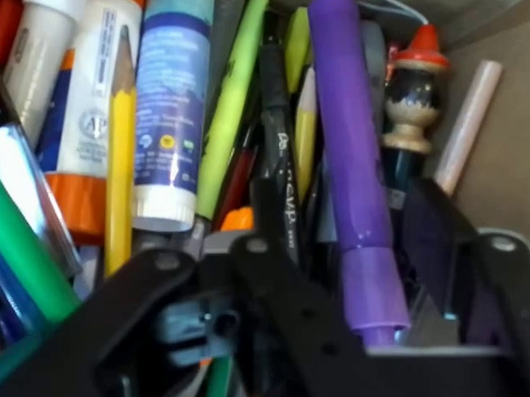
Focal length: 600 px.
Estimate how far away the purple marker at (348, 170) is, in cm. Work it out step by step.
Physical size: about 1.7 cm
Edges: (326, 174), (380, 165)
Size in pixels = sqrt((380 - 326)^2 + (174 - 165)^2) = 55 px
Depth = focal length * physical size / size in pixels = 600 * 1.7 / 55 = 18.5 cm
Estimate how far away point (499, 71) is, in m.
0.188
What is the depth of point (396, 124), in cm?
20.1
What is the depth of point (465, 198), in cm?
18.7
